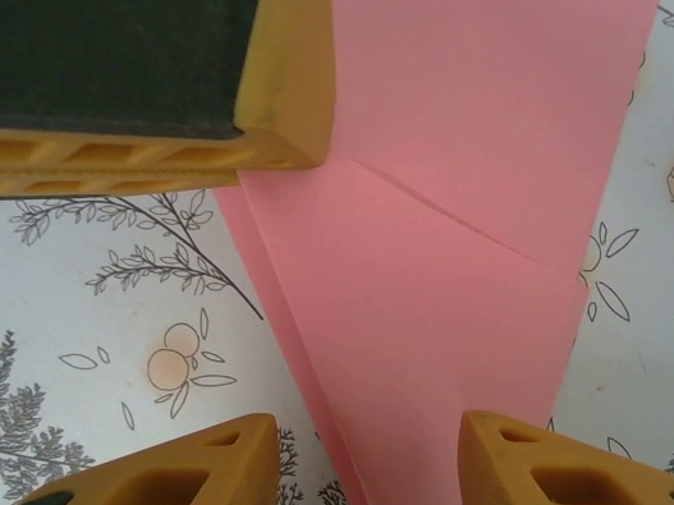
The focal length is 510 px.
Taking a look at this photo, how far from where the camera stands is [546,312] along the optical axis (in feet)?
0.378

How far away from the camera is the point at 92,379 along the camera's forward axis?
0.405 feet

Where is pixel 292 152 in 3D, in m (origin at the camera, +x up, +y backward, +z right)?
(0.014, -0.073, -0.006)

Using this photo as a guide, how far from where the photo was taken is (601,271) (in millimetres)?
116

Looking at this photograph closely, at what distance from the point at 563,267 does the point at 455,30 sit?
0.065 meters

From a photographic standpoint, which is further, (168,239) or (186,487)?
(168,239)

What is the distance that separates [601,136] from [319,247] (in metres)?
0.075

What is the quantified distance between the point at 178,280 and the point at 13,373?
0.046 m

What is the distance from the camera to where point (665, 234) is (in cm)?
11.6

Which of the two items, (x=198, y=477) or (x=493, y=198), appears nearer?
(x=198, y=477)

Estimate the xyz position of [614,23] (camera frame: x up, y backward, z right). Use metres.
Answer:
(0.059, -0.124, 0.071)

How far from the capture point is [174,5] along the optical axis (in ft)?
0.153

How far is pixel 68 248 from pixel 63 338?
22 mm

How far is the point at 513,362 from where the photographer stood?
0.114m

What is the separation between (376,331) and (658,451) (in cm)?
7.0

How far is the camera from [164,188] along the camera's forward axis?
88 mm

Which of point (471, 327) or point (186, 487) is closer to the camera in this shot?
point (186, 487)

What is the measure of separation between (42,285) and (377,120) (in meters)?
0.092

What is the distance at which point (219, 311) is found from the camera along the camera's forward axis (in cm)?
12.3

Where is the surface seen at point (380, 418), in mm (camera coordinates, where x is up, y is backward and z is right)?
(-38, -115, 10)

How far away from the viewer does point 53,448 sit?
0.122m
